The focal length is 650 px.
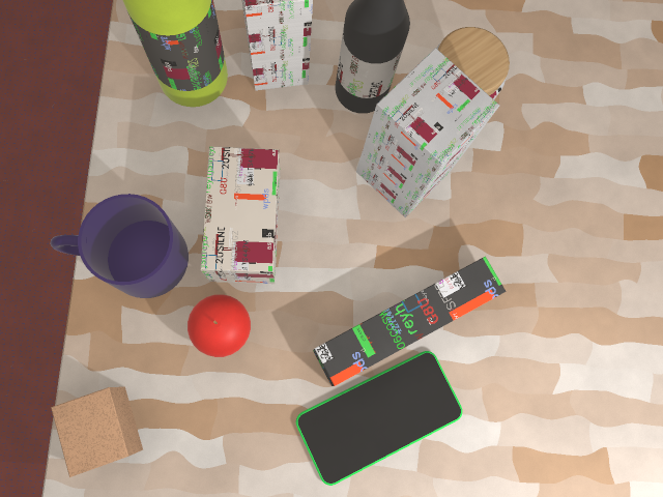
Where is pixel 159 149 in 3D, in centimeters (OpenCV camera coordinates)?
(-18.6, -10.7, 70.4)

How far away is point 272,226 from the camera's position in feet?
2.029

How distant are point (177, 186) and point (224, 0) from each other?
226 mm

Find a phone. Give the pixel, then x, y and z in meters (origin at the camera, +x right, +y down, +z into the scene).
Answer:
[378,417], at (0.047, 0.169, 0.652)

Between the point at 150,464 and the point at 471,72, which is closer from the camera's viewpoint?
the point at 471,72

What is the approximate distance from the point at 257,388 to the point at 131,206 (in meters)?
0.219

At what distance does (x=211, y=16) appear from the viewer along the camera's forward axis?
1.938ft

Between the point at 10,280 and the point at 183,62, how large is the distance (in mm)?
1016

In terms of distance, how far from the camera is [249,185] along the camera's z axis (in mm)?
625

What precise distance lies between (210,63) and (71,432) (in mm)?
371

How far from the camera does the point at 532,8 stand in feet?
2.513

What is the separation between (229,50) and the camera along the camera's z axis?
0.732 metres

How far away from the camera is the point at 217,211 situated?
61.8cm

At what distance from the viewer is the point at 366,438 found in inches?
25.47

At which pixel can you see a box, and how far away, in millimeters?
(240, 215), 619 millimeters

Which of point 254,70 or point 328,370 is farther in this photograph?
point 254,70

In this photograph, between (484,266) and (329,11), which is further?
(329,11)

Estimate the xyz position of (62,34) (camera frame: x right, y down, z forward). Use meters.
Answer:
(-0.640, -0.509, 1.553)

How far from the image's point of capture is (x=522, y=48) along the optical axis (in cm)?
75.5
